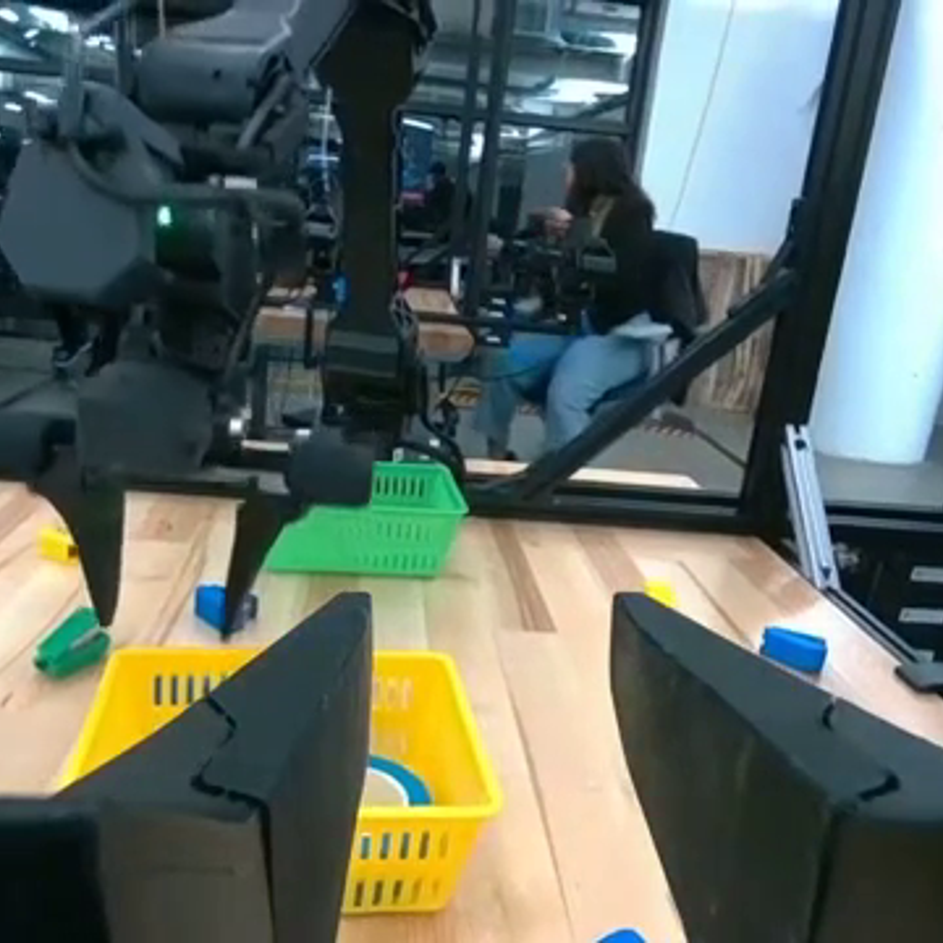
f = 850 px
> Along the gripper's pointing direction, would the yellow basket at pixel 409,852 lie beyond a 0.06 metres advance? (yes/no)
Yes
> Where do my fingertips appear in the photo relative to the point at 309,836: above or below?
The fingertips appear above the point at 309,836 in the photo.
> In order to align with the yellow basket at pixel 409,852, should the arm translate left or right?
Looks like left.
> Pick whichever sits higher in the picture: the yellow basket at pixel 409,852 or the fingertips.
In the picture, the fingertips appear higher than the yellow basket at pixel 409,852.
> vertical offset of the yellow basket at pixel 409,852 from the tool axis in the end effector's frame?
Shift 0.172 metres down.
